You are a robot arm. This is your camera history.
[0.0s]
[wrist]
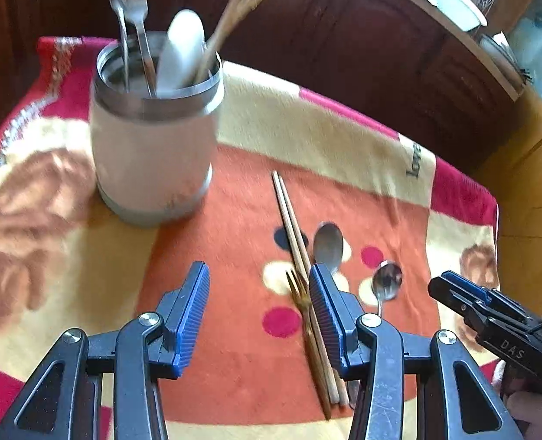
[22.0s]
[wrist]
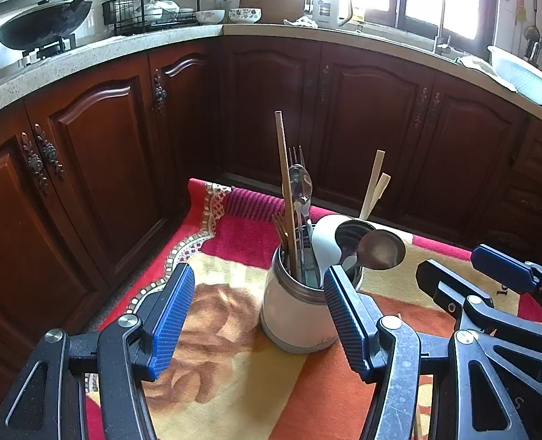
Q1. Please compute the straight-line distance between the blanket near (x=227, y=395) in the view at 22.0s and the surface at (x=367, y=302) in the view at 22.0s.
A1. Best guess: 237 millimeters.

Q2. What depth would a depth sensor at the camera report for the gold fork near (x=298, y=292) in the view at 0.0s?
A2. It's about 236 millimeters away.

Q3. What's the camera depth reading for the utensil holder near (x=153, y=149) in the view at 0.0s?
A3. Looks like 143 millimeters.

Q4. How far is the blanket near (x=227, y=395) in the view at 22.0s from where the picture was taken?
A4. It's roughly 244 millimeters from the lens.

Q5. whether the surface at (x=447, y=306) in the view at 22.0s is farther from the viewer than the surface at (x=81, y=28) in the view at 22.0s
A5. no

